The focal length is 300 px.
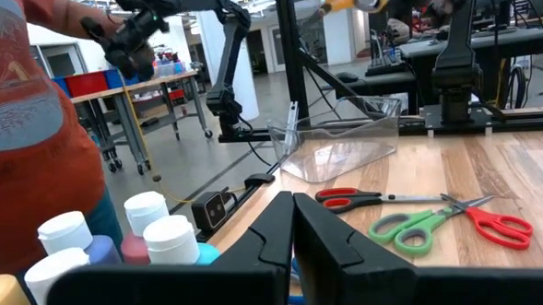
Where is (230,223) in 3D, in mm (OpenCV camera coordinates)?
(-66, 116, 488)

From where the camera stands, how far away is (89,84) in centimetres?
253.7

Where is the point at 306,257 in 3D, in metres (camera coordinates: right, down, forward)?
(0.010, 0.029, 0.083)

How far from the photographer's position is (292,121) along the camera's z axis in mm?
800

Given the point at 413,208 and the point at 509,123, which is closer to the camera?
the point at 413,208

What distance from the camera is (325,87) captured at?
83.4cm

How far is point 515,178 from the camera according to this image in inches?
18.33

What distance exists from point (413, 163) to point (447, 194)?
12.7cm

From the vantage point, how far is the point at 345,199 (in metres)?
0.48

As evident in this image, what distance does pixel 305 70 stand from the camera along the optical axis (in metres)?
0.81

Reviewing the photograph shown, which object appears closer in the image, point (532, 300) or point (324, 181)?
point (532, 300)

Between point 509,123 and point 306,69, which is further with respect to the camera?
point 306,69

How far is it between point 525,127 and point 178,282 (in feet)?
2.64

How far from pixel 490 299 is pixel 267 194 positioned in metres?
0.53

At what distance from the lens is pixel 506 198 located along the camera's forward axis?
0.42 m

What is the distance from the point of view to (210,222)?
459mm

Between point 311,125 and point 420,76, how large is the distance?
0.62 meters

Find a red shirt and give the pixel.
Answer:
(24, 124)
